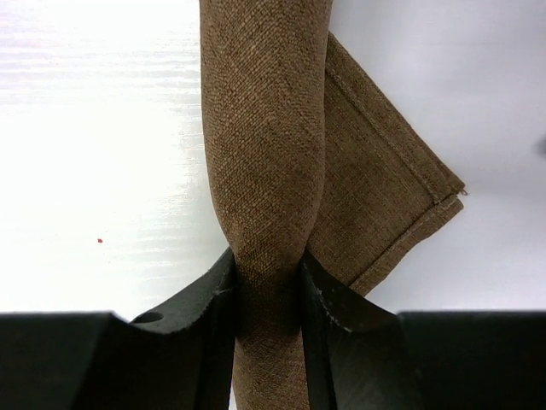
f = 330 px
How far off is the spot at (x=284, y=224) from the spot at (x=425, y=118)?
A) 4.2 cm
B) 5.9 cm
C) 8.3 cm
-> C
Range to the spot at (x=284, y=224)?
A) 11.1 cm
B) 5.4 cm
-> A
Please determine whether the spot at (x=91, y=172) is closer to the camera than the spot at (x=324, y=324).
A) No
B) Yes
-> A
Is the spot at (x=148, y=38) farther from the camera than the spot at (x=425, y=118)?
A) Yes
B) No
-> B
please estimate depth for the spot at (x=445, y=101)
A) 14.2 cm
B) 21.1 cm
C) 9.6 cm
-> A
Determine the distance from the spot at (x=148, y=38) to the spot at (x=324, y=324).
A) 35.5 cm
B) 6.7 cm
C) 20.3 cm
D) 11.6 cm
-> D
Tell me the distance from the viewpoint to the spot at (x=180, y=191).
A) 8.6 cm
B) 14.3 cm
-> B
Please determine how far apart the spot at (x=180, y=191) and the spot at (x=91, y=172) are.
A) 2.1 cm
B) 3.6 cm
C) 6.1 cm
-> B
